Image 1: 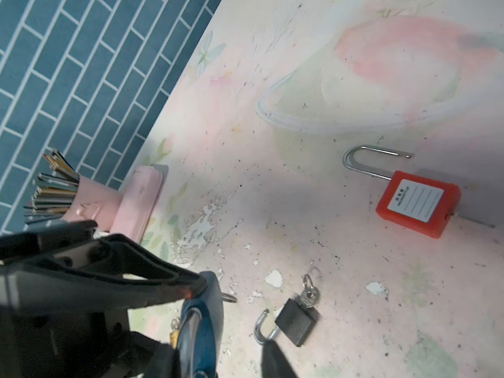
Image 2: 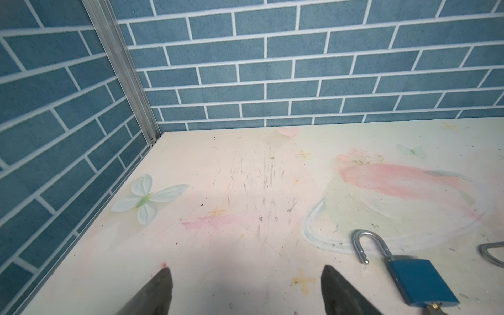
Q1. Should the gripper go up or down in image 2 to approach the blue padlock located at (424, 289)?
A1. Down.

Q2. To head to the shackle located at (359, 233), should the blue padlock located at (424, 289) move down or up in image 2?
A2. Up.

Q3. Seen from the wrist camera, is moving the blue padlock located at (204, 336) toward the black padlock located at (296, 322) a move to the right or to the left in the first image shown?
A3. Right.

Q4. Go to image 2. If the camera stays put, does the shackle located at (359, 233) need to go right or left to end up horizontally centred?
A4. Left.

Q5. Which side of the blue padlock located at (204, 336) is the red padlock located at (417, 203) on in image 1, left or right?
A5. Right.

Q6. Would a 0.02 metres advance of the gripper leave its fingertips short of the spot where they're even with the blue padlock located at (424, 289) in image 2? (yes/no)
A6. Yes.

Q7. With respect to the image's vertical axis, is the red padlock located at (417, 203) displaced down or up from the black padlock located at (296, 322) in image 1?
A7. Up.

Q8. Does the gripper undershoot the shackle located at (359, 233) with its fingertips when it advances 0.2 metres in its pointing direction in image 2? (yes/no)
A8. No.

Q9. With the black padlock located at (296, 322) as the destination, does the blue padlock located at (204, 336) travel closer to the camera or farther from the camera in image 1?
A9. Farther.

